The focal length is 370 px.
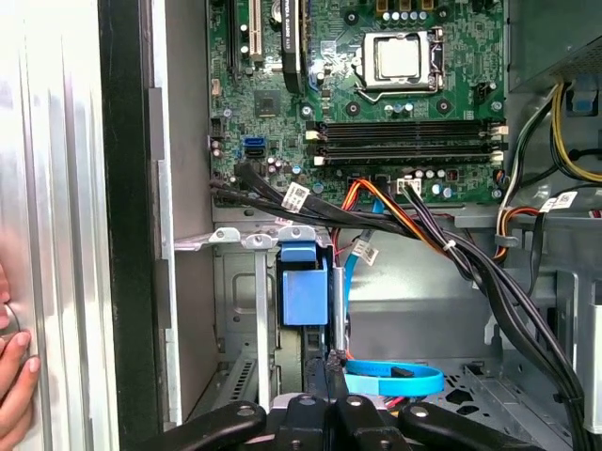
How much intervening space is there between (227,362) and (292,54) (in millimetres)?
254

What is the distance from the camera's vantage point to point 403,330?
333 mm

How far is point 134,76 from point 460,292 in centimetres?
30.0

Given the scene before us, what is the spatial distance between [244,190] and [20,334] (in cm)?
25.2

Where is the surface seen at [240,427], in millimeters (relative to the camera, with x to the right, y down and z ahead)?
(-17, 54, 100)

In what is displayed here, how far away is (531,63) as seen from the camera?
0.28 meters

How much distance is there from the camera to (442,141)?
30.3cm

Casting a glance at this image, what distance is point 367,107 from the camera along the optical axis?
1.007ft

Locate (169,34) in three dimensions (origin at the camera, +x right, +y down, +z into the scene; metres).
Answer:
(-0.082, -0.122, 0.229)

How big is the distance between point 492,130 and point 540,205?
0.08 meters

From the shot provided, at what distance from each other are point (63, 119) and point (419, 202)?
12.53 inches

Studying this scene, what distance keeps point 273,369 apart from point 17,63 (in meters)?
0.36

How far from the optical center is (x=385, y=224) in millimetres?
260

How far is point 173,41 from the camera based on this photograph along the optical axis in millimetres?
235

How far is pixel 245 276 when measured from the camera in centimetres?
33.2

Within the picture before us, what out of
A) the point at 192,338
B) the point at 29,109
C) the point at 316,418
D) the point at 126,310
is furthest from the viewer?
the point at 29,109

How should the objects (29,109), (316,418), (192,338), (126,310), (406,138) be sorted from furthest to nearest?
(29,109) > (406,138) > (192,338) > (126,310) > (316,418)

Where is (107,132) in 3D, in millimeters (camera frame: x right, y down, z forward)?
(-83, -42, 158)

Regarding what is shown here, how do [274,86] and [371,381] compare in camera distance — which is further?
[274,86]

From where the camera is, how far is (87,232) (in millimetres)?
339

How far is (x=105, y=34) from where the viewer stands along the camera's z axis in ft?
0.51

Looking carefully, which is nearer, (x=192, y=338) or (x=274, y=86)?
(x=192, y=338)

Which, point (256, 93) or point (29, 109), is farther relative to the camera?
point (29, 109)
